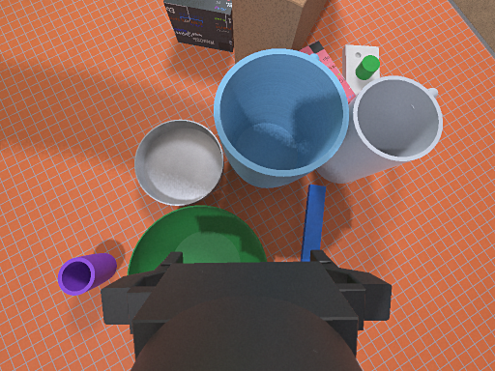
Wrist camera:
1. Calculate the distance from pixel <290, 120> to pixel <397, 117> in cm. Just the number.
10
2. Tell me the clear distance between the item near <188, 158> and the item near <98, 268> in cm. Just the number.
7
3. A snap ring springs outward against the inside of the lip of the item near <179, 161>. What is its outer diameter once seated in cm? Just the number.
9
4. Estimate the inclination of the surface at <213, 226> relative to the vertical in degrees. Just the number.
49
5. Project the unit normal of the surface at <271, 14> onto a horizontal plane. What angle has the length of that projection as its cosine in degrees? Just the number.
0
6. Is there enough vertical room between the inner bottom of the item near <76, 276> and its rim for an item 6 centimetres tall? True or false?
False
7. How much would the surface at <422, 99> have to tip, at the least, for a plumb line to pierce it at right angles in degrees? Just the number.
90
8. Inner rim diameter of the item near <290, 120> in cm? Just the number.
8
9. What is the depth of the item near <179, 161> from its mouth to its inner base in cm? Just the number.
2
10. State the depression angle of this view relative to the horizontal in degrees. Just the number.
81
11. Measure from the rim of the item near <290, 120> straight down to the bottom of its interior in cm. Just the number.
10
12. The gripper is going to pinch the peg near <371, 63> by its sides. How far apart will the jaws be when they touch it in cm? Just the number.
2
